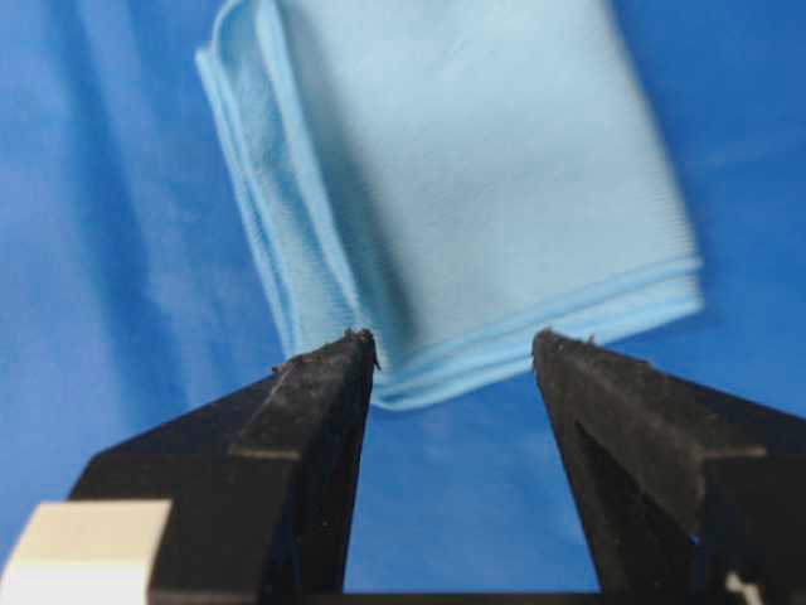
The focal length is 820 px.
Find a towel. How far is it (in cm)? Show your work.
Position in the image: (448, 164)
Edge pixels: (246, 230), (642, 98)
Apparent span = √((642 - 246)² + (230 - 98)²) = 417 px
Real span ≈ 14.6 cm
Depth = focal length × real span / apparent span = 820 × 14.6 / 417 = 28.7 cm
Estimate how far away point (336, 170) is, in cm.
28.5
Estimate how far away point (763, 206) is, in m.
0.283
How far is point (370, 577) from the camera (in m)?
0.273
